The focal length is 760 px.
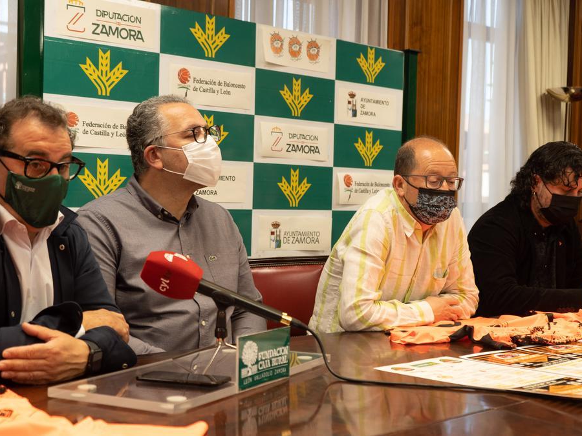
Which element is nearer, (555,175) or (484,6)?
(555,175)

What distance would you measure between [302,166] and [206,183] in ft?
6.62

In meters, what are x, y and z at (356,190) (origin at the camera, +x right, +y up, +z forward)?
(0.40, 0.17, 4.67)

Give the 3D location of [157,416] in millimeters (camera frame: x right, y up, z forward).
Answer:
(-210, -313, 1196)

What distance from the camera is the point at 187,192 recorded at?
244 centimetres

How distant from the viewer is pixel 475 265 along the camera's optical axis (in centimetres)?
311

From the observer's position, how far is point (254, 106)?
417 cm

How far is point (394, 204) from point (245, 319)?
0.70 metres

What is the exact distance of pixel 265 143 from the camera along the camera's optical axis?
4224 millimetres

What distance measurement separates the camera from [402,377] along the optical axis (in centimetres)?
157

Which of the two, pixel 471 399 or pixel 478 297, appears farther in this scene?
pixel 478 297

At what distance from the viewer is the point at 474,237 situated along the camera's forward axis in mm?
3168

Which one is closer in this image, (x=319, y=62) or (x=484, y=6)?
(x=319, y=62)

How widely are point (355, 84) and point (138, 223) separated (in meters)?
2.61

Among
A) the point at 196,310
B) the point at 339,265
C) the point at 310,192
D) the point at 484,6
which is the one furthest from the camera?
the point at 484,6

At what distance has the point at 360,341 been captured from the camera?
79.9 inches

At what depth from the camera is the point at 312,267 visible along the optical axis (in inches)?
117

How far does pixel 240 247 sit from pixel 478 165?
406cm

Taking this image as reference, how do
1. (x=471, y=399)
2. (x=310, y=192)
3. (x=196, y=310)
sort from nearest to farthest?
(x=471, y=399), (x=196, y=310), (x=310, y=192)

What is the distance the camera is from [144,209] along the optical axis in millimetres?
2365

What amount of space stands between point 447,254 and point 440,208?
8.1 inches

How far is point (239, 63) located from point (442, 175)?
176 centimetres

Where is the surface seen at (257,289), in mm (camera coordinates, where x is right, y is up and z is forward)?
(-121, -258, 2767)
